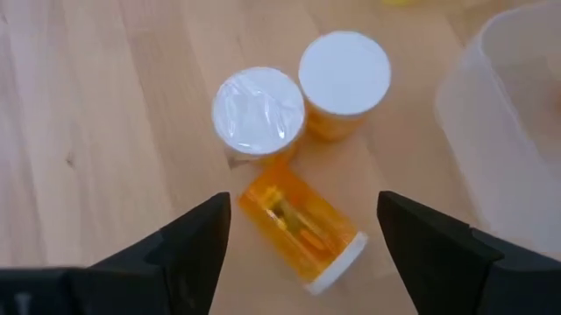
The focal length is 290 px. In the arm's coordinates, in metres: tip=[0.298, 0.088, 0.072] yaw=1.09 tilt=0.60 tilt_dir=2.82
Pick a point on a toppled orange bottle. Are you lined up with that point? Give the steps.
Toppled orange bottle: pixel (301, 225)
Going straight down, the gripper lands at: (309, 211)
Error right in the image ≈ -0.005 m
Error up in the image ≈ -0.008 m
Image right, in the arm's axes = (cos(yaw), sin(yaw)) = (cos(1.09), sin(1.09)) = (0.462, 0.887)
Image up, in the arm's axes = (-sin(yaw), cos(yaw)) = (-0.887, 0.462)
Move = error right * image right + error up * image up = -0.005 * (0.462, 0.887) + (-0.008) * (-0.887, 0.462) = (0.005, -0.008) m
New position = tip + move = (0.298, 0.088) + (0.005, -0.008) = (0.303, 0.080) m
Distance to move = sqrt(0.005^2 + (-0.008)^2) = 0.009 m
Lined up (within 0.02 m)? 0.009 < 0.02, so yes
